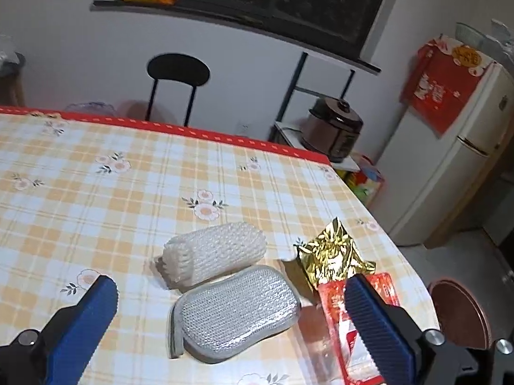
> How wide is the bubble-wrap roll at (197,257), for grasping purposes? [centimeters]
5.8
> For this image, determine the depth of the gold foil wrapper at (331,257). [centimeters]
41.1
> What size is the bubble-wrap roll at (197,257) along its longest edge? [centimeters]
13.3
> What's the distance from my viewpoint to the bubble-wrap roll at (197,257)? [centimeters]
31.2
